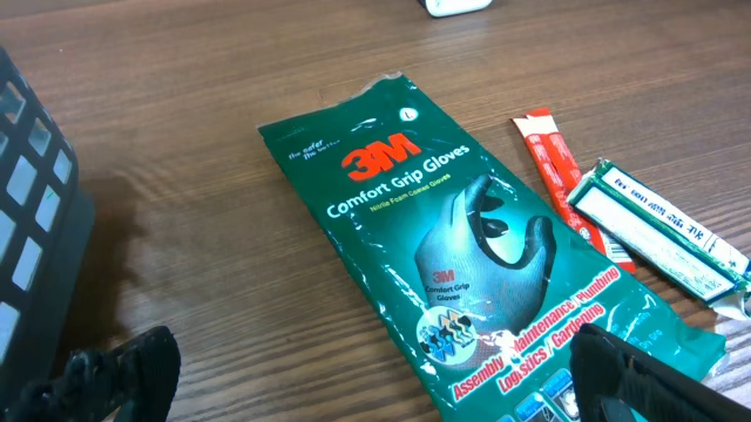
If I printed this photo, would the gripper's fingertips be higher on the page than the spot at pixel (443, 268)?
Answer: No.
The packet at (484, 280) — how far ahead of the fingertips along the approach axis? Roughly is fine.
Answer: 107 millimeters ahead.
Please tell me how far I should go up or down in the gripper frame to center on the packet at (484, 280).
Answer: Shift 58 millimeters down.
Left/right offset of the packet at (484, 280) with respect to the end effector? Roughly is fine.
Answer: Looks like 61 millimeters right.
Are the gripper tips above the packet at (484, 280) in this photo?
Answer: No.
